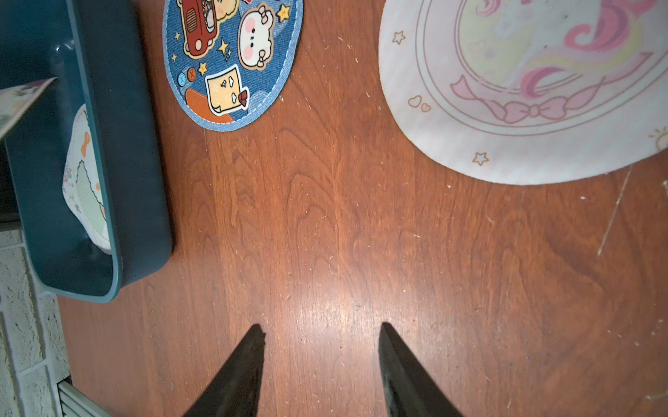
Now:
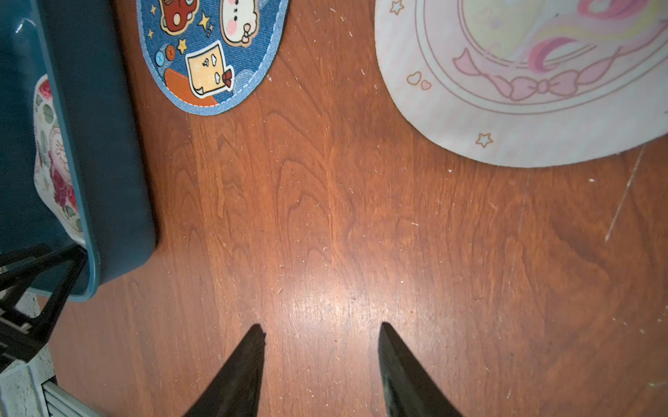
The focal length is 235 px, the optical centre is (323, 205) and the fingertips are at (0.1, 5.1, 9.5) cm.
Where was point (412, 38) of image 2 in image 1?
[413, 65]
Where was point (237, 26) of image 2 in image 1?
[253, 52]
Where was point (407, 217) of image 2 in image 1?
[409, 229]
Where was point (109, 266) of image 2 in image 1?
[130, 269]
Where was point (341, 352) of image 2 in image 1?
[346, 359]
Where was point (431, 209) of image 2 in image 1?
[432, 222]
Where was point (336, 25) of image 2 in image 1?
[344, 53]
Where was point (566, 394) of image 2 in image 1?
[565, 405]
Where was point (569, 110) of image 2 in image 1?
[559, 133]
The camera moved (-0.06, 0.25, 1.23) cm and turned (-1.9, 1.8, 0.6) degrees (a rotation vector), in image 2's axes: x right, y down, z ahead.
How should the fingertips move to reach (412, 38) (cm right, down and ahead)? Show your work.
In image 1: (413, 65)
Lens distortion: small
Corrected for the turn = (413, 65) rotated by (1.9, -1.8, -0.6) degrees = (405, 55)
Disparity in y = 55 - 38 = 17 px
Pixels from centre = 55 - 205 = -150 px
Depth = (focal length · move down - pixels from centre · move ahead) / disparity = (235 · 0.25 - (-150) · 1.23) / 17 = (58.75 - (-184.5)) / 17 = 243.25 / 17 = 14.3 cm
Right of the camera ≈ 5.5 cm
Down from the camera ≈ -9.5 cm
From the fingertips = (right, down, depth) - fingertips = (5.5, -9.5, 14.3) - (0.1, 5.1, 9.5) = (5.4, -14.6, 4.8) cm
Between the fingers? no
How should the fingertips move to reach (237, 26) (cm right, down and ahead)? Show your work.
In image 1: (253, 52)
Lens distortion: small
Corrected for the turn = (253, 52) rotated by (1.9, -1.8, -0.6) degrees = (241, 40)
Disparity in y = 40 - 26 = 14 px
Pixels from centre = 40 - 205 = -165 px
Depth = (focal length · move down - pixels from centre · move ahead) / disparity = (235 · 0.25 - (-165) · 1.23) / 14 = (58.75 - (-202.95)) / 14 = 261.7 / 14 = 18.7 cm
Right of the camera ≈ -6.9 cm
Down from the camera ≈ -13.3 cm
From the fingertips = (right, down, depth) - fingertips = (-6.9, -13.3, 18.7) - (0.1, 5.1, 9.5) = (-7.0, -18.4, 9.2) cm
Between the fingers? no
